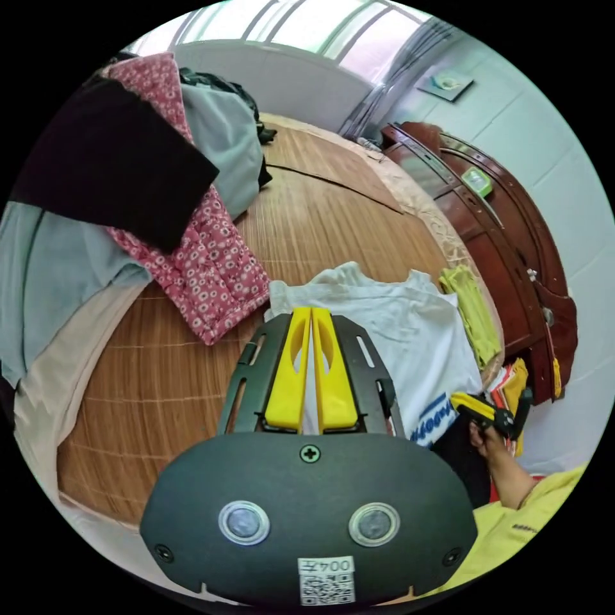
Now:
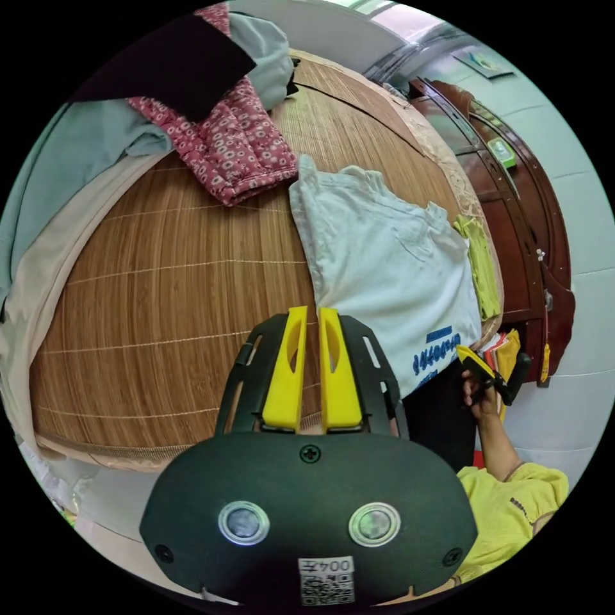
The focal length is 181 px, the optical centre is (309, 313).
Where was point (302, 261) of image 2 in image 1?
hidden
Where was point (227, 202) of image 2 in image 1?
[209, 343]
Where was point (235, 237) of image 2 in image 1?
[220, 373]
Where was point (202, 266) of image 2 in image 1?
[196, 401]
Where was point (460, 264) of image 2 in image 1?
[450, 323]
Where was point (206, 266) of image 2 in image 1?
[199, 401]
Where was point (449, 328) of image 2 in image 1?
[443, 395]
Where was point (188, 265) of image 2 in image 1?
[184, 399]
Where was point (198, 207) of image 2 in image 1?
[185, 342]
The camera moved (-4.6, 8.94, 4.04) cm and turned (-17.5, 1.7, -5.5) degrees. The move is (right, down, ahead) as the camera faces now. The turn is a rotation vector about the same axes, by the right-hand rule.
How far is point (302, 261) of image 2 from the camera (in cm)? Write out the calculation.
Match in image 1: hidden, so can't triangulate
Depth ≈ 23.2 cm
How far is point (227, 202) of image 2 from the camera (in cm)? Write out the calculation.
Match in image 1: (209, 343)
Lens distortion: too large to triangulate
Depth ≈ 17.7 cm
